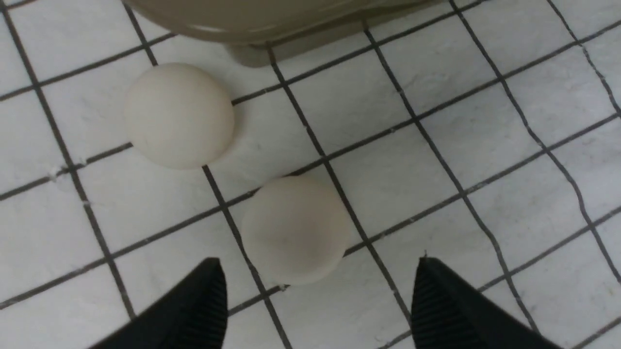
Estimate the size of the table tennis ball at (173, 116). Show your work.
True size ≈ 4.1 cm
Edges: (124, 116), (233, 116)
Size in pixels = 233 - 124 = 109 px
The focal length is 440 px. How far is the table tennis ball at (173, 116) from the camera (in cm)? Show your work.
Distance from the camera = focal length * true size / size in pixels = 440 * 4.1 / 109 = 16.6 cm
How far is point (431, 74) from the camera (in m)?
0.210
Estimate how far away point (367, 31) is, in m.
0.211
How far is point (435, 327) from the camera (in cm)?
10.1
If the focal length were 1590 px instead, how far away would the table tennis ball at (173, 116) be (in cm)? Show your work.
Distance from the camera = focal length * true size / size in pixels = 1590 * 4.1 / 109 = 59.8 cm
